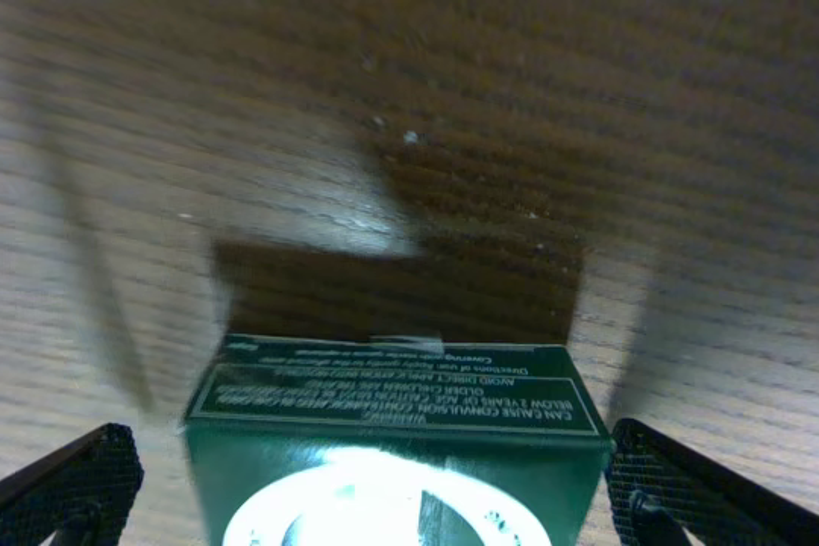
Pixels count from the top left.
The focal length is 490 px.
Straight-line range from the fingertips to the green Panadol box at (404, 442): 2.9cm.
